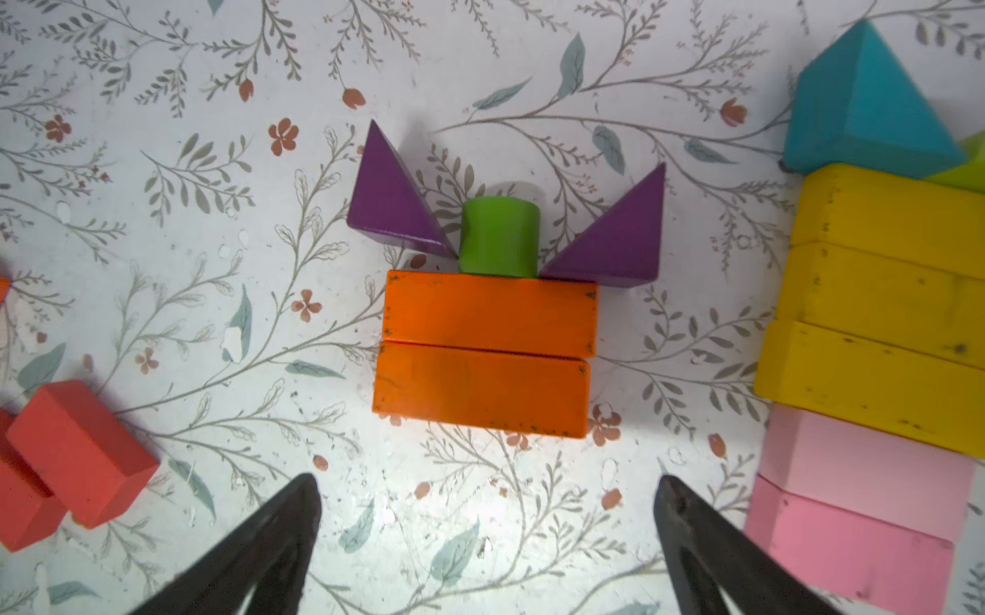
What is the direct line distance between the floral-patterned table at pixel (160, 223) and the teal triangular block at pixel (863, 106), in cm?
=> 30.4
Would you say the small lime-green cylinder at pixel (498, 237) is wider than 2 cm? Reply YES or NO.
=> YES
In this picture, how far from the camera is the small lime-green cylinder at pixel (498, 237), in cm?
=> 14.2
